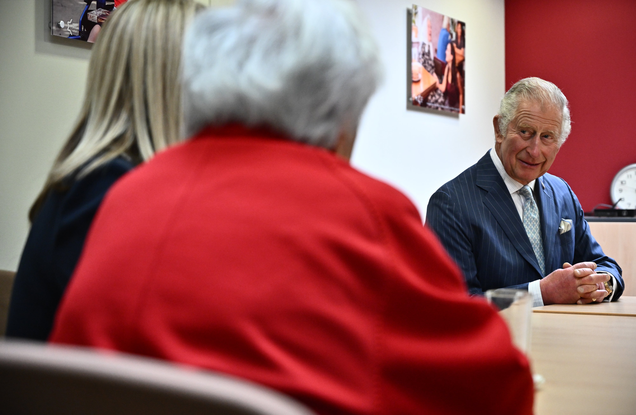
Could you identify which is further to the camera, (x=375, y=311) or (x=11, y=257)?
(x=11, y=257)

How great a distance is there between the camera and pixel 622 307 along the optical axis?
185cm

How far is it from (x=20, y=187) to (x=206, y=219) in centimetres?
190

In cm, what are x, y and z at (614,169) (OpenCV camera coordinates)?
(248, -32, 468)

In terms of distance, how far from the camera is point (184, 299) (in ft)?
1.80

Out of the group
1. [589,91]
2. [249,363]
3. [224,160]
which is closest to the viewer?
[249,363]

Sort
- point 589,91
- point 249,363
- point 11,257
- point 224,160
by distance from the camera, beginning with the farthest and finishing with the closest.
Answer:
point 589,91
point 11,257
point 224,160
point 249,363

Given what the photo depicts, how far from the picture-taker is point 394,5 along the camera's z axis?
3869 mm

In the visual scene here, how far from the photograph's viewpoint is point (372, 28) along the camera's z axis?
0.74m

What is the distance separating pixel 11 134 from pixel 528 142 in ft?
6.80

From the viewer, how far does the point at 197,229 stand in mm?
577

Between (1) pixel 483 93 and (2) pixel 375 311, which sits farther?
(1) pixel 483 93

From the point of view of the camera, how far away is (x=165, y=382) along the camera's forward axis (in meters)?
0.37

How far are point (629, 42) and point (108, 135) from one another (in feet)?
15.9

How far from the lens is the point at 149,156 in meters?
1.01

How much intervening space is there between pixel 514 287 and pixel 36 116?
1.95 meters

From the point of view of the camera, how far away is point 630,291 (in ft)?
11.1

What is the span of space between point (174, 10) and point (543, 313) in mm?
1359

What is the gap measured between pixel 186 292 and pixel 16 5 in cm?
206

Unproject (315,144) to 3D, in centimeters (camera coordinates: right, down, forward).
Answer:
(0, -8, 68)

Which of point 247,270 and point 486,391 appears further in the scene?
point 486,391

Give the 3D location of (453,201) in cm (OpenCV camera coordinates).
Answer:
(55, -3, 227)

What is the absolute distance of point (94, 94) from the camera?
1.06 meters
